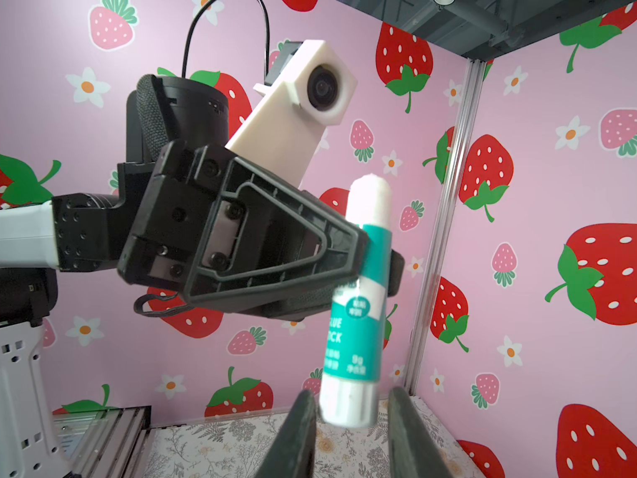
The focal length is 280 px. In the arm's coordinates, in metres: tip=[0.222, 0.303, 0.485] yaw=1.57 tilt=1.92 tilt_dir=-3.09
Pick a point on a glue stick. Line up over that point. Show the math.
Glue stick: at (360, 303)
Spot straight below the gripper: (351, 406)
Error right in the image ≈ -0.002 m
Error up in the image ≈ 0.009 m
Image right, in the arm's axes = (cos(yaw), sin(yaw)) = (cos(1.57), sin(1.57)) = (0.001, 1.000)
Image up, in the arm's axes = (-sin(yaw), cos(yaw)) = (-1.000, 0.001)
Move = error right × image right + error up × image up = -0.002 × (0.001, 1.000) + 0.009 × (-1.000, 0.001) = (-0.009, -0.002) m
New position = tip + move = (0.222, 0.303) + (-0.009, -0.002) = (0.213, 0.301) m
Distance to move = √((-0.009)² + (-0.002)²) = 0.009 m
Lined up to begin with (within 0.02 m)? 0.009 < 0.02, so yes
